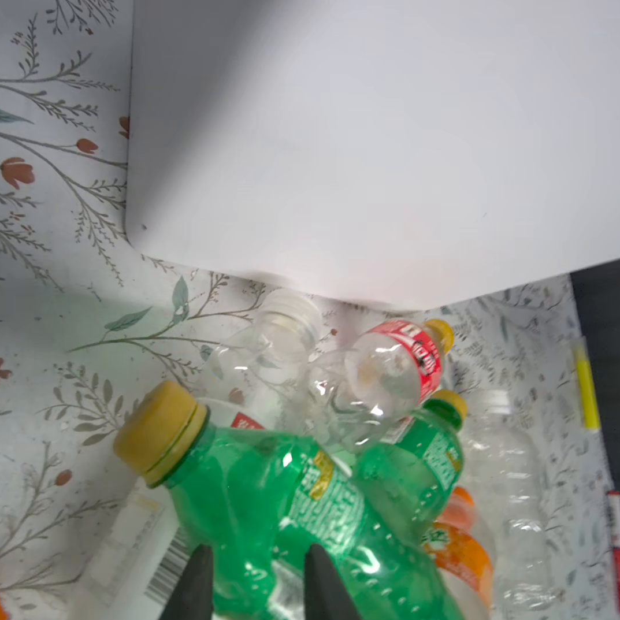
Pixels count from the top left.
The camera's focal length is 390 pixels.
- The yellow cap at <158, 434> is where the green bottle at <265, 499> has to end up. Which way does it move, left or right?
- Left.
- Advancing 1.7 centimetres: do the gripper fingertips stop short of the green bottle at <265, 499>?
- Yes.
